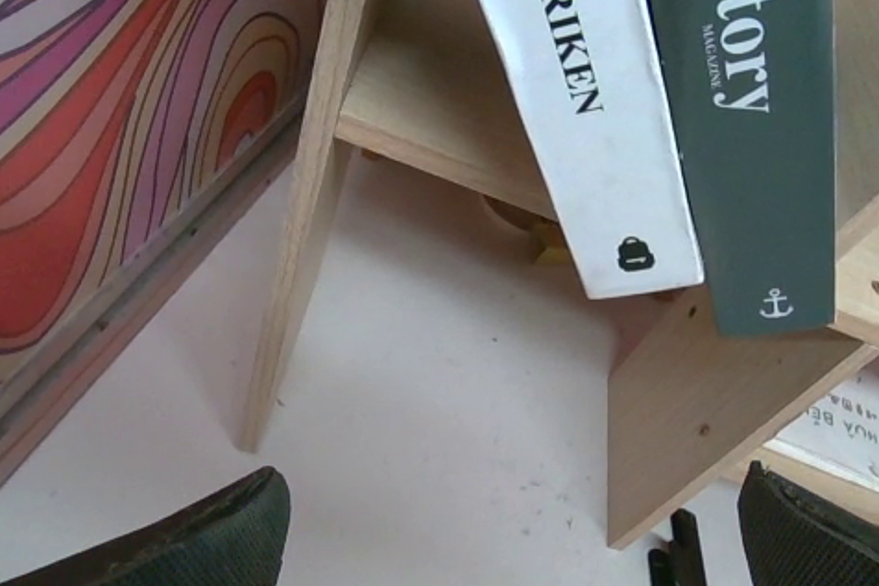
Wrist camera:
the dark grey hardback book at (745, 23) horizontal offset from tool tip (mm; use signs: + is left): -54
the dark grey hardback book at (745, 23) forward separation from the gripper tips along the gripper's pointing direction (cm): 9
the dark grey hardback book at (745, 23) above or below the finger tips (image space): above
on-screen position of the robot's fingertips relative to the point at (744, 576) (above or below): above
